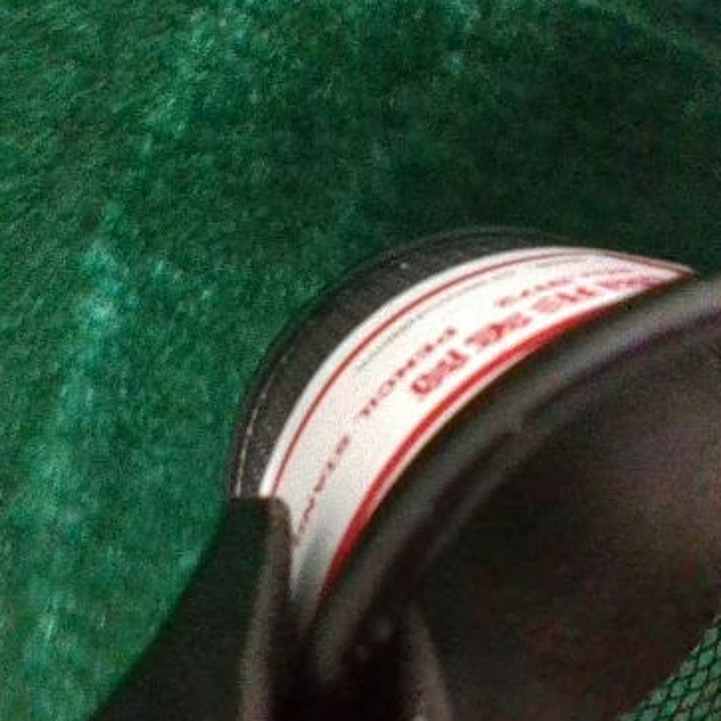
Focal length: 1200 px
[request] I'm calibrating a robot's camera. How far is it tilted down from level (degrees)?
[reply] 81
